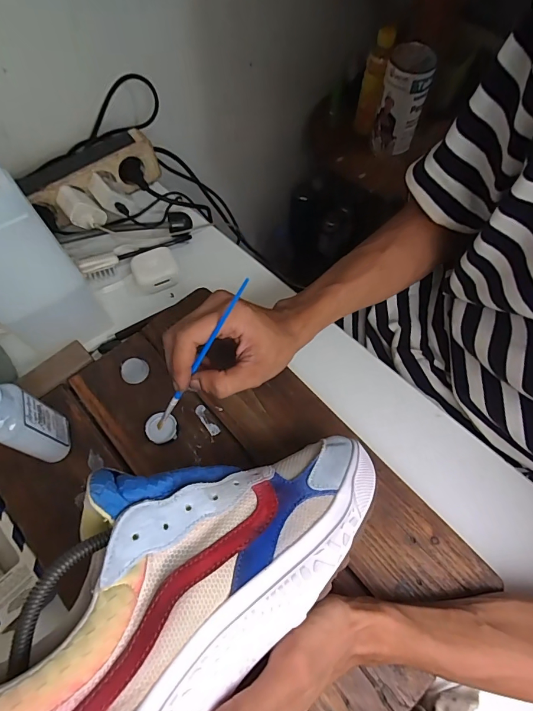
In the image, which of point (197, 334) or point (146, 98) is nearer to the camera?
point (197, 334)

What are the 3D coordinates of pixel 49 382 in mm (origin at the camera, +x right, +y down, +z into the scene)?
(-223, 29, 408)

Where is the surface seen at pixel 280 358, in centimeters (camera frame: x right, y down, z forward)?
(1.2, 0.4, 34.7)

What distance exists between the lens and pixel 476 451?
1.308ft

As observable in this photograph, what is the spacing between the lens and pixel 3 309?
369 mm

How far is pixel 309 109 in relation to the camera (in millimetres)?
996

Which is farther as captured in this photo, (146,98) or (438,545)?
(146,98)

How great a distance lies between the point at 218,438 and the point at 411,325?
10.74 inches

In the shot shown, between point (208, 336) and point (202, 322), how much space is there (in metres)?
0.011

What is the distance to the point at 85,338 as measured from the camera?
1.535 feet

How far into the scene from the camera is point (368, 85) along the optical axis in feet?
2.665

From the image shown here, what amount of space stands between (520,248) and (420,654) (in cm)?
29.5

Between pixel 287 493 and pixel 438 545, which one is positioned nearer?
pixel 287 493

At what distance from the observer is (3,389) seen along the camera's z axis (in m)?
0.306

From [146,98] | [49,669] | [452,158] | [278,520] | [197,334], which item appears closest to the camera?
[49,669]

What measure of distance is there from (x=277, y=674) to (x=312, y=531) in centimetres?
7.5

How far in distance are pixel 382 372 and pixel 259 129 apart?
32.13 inches

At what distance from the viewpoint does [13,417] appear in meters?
0.304

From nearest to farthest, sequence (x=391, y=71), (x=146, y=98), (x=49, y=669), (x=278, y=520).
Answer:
(x=49, y=669)
(x=278, y=520)
(x=146, y=98)
(x=391, y=71)

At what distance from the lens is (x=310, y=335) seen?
382 millimetres

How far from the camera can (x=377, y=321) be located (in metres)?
0.502

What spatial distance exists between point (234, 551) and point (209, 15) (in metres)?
0.894

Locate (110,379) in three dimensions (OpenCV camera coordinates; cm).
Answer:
(-16.0, 2.7, 40.3)
